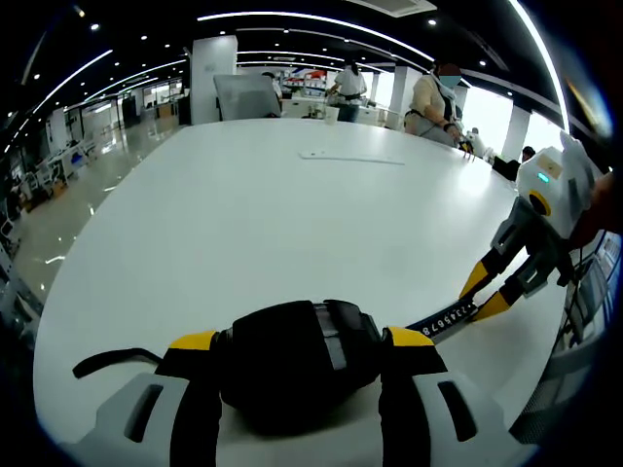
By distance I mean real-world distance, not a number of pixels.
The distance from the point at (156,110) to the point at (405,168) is 217.2 inches.
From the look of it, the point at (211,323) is 5.9 inches from the camera.
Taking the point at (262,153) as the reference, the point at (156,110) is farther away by 107.7 inches.
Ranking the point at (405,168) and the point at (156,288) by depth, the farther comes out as the point at (405,168).
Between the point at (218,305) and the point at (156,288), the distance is 2.9 inches.
